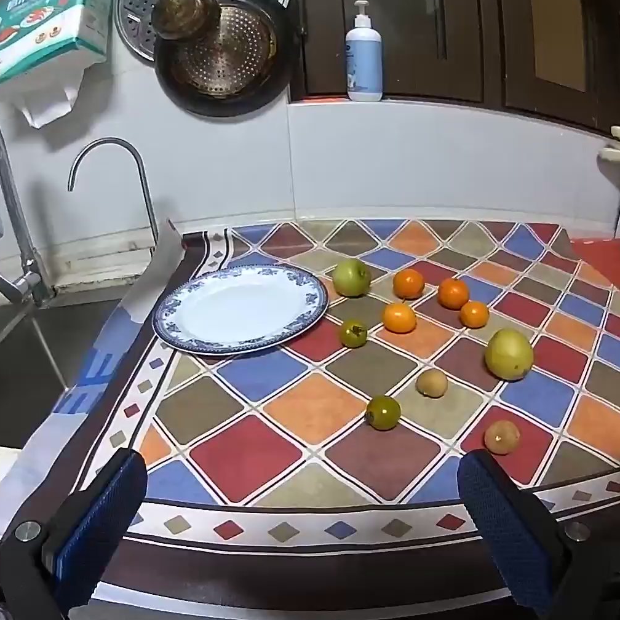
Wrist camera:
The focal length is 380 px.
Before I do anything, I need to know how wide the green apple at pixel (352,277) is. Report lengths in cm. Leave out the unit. 4.8
